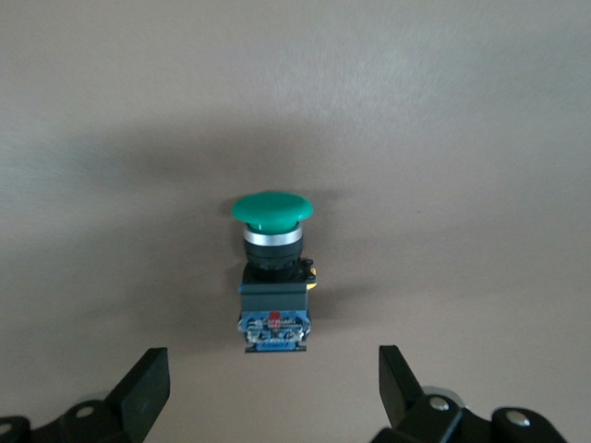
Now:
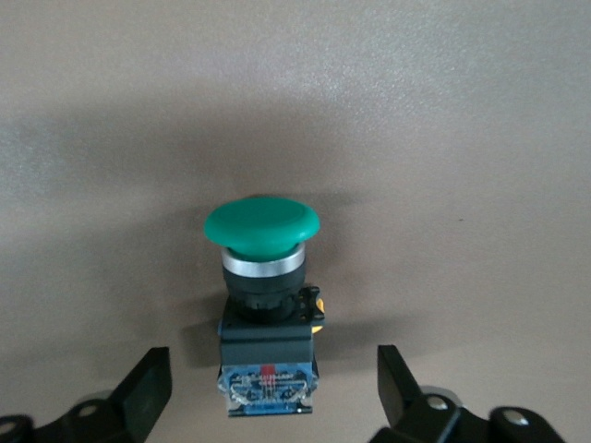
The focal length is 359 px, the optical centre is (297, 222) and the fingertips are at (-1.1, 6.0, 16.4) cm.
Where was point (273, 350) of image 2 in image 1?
[278, 301]
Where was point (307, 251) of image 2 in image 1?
[304, 232]
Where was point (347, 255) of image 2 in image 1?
[334, 236]
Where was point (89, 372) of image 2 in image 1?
[136, 325]
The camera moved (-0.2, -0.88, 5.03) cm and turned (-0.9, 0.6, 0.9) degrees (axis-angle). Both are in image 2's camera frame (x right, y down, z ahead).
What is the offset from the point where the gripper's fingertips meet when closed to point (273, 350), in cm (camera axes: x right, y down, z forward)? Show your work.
Same point in image 1: (278, 301)
Lens distortion: small
Without the rotation = (278, 301) rotated by (0.9, -0.6, -0.9) degrees = (275, 295)
Disparity in y = 295 − 350 = -55 px
Pixels from centre = 295 − 222 = 73 px
Depth = (focal length × move down − pixels from centre × move ahead) ÷ disparity = (359 × (-0.88) − 73 × 5.03) ÷ (-55) = (-315.92 − 367.19) ÷ (-55) = -683.11 ÷ (-55) = 12.4 cm
Right of the camera = (x − centre x) × depth ÷ focal length = (273 − 297) × 12.4 ÷ 359 = -0.8 cm
Down from the camera = (y − centre y) × depth ÷ focal length = (350 − 222) × 12.4 ÷ 359 = 4.4 cm
Offset = (right, down, depth) − fingertips = (-0.8, 4.4, 12.4) − (-1.1, 6.0, 16.4) = (0.3, -1.6, -4.0) cm
Between the fingers? no
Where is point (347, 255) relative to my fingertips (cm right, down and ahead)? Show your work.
Same point in image 1: (334, 236)
Lens distortion: small
Without the rotation = (334, 236) rotated by (0.9, -0.6, -0.9) degrees = (330, 230)
Disparity in y = 230 − 255 = -25 px
Pixels from centre = 230 − 222 = 8 px
Depth = (focal length × move down − pixels from centre × move ahead) ÷ disparity = (359 × (-0.88) − 8 × 5.03) ÷ (-25) = (-315.92 − 40.24) ÷ (-25) = -356.16 ÷ (-25) = 14.2 cm
Right of the camera = (x − centre x) × depth ÷ focal length = (347 − 297) × 14.2 ÷ 359 = 2.0 cm
Down from the camera = (y − centre y) × depth ÷ focal length = (255 − 222) × 14.2 ÷ 359 = 1.3 cm
Offset = (right, down, depth) − fingertips = (2.0, 1.3, 14.2) − (-1.1, 6.0, 16.4) = (3.1, -4.7, -2.2) cm
Between the fingers? no
